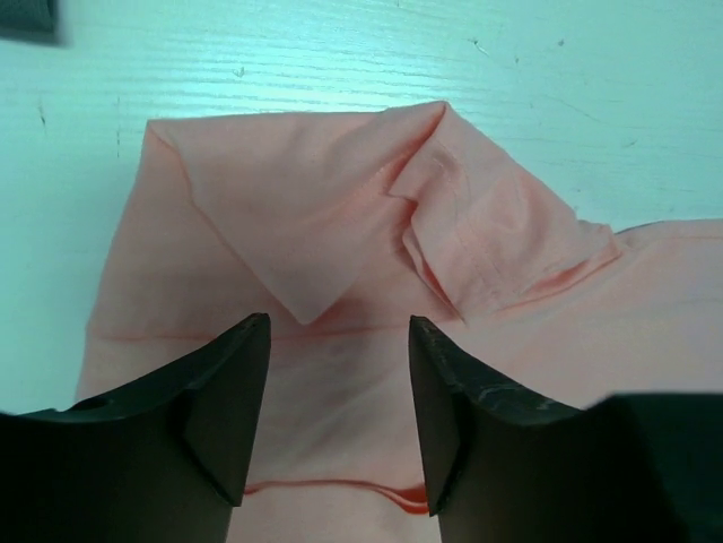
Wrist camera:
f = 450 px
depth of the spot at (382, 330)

19.4 centimetres

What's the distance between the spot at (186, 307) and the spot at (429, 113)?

12.3 centimetres

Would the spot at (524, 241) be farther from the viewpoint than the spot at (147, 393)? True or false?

true

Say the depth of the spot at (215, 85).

16.0 centimetres

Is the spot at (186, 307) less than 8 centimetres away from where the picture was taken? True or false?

false

